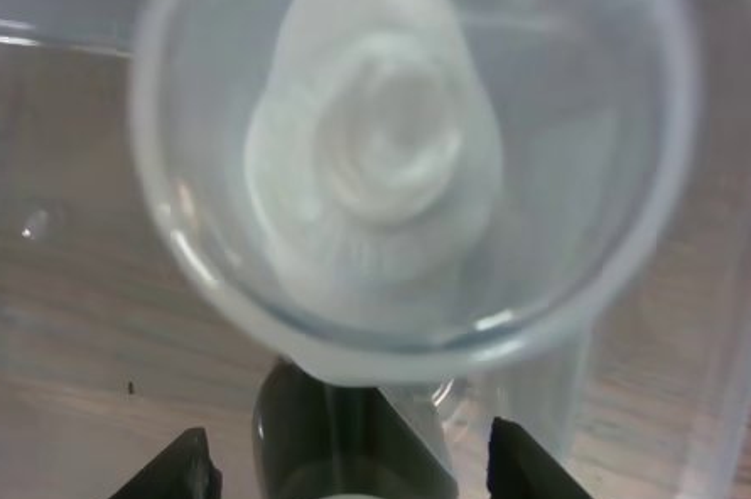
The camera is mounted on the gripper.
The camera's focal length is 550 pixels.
Compared with the jaws, the container at (0, 307) is off to the left.
For the fingertips to be even with the container at (0, 307), the arm must advance 91 millimeters.
